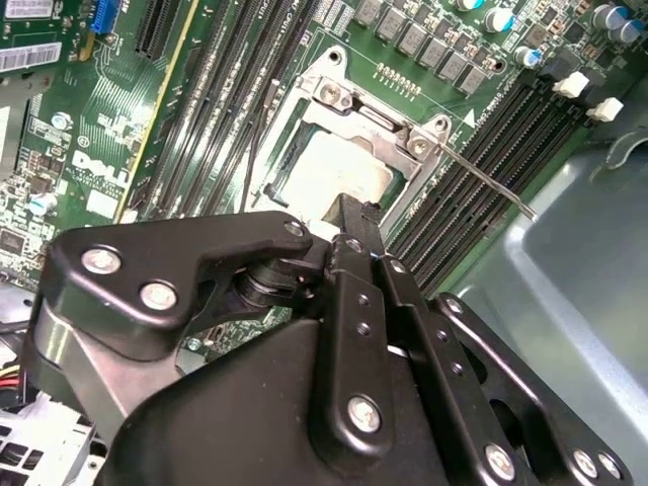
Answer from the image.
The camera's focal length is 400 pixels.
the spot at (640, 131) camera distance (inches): 6.5
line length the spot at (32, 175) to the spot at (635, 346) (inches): 10.2
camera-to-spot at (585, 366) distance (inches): 5.6
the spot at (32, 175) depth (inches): 7.5
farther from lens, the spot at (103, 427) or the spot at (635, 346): spot at (635, 346)
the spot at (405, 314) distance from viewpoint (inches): 4.0
